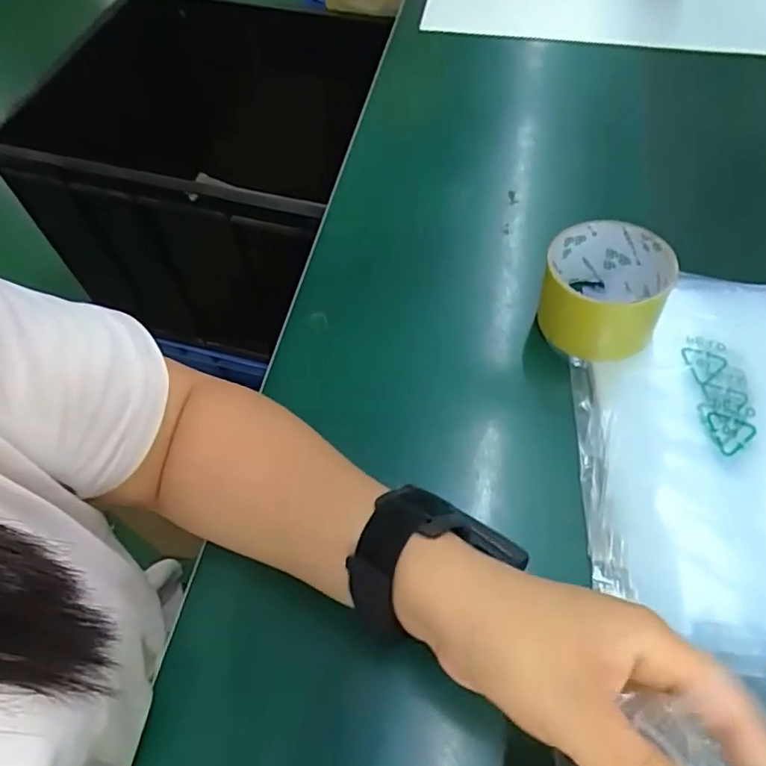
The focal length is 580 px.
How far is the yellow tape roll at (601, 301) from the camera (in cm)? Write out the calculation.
Opposite edges: (542, 281), (676, 281)
Real size ≈ 9.2 cm
Size in pixels = 676 − 542 = 134 px
Depth = focal length × real size ÷ size in pixels = 580 × 9.2 ÷ 134 = 39.8 cm
